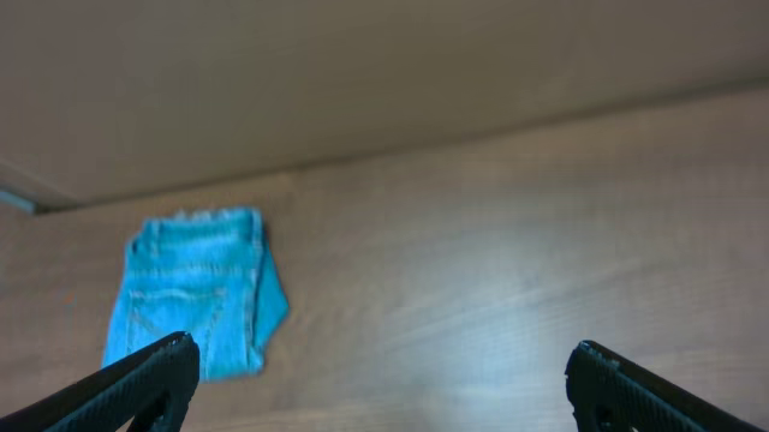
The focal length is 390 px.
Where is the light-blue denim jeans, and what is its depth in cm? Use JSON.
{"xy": [201, 289], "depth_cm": 53.3}
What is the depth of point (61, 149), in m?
0.557
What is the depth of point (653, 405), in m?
0.067
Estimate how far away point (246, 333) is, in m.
0.506
